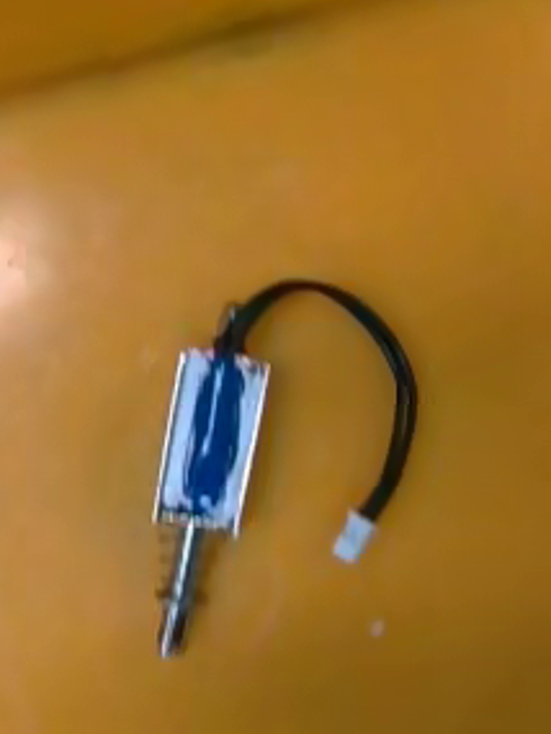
What's the camera's distance to the point at (37, 549)? I need it in centimeters. -> 18.1 cm
Depth to the point at (148, 601), please. I need it in centimeters. -> 18.3 cm
Need depth of the point at (408, 3) from the camera. I need it in centimeters. -> 18.8 cm
